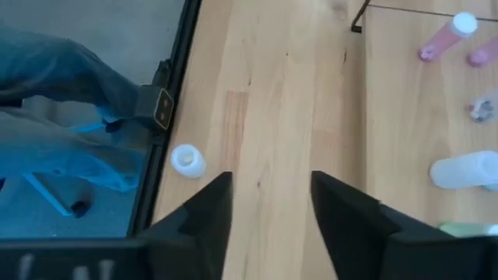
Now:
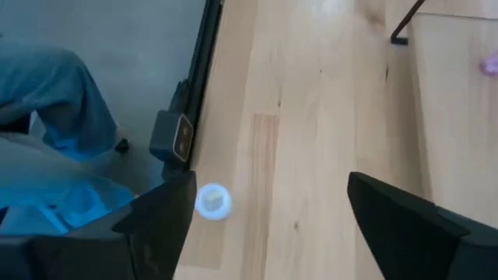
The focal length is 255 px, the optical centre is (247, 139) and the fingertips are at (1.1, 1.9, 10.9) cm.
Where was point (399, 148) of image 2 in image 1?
[349, 123]
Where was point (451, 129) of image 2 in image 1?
[388, 106]
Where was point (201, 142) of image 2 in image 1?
[181, 114]
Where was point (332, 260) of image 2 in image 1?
[286, 213]
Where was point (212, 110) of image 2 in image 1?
[190, 86]
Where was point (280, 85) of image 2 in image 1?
[251, 66]
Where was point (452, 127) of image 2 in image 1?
[389, 104]
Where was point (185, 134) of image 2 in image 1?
[166, 106]
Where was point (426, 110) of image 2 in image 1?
[368, 89]
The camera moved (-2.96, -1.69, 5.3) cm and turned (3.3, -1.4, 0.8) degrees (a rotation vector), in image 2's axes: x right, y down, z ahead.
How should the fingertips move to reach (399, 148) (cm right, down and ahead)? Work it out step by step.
Same point in image 1: (349, 123)
Lens distortion: small
Without the rotation = (349, 123) rotated by (-3.3, 1.4, -0.8) degrees = (356, 136)
Shift in x = 356 - 399 = -43 px
Pixels from centre = 356 - 247 = 109 px
Depth = (focal length * move right - pixels from centre * move ahead) / shift = (255 * (-2.96) - 109 * 5.3) / (-43) = (-754.8 - 577.7) / (-43) = -1332.5 / (-43) = 31.0 cm
Right of the camera ≈ 18.7 cm
Down from the camera ≈ 1.2 cm
Offset = (right, down, depth) - fingertips = (18.7, 1.2, 31.0) - (1.1, 1.9, 10.9) = (17.6, -0.7, 20.1) cm
If I closed now, would that point be between the fingertips? no
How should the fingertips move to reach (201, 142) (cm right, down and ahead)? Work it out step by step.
Same point in image 1: (181, 114)
Lens distortion: small, but the point shifts too little to triangulate reliably
Depth by eye ≈ 30.8 cm
Right of the camera = (x - centre x) * depth / focal length = (201 - 247) * 30.8 / 255 = -5.6 cm
Down from the camera = (y - centre y) * depth / focal length = (142 - 139) * 30.8 / 255 = 0.4 cm
Offset = (right, down, depth) - fingertips = (-5.6, 0.4, 30.8) - (1.1, 1.9, 10.9) = (-6.7, -1.5, 19.9) cm
If I closed now, would that point be between the fingertips? no
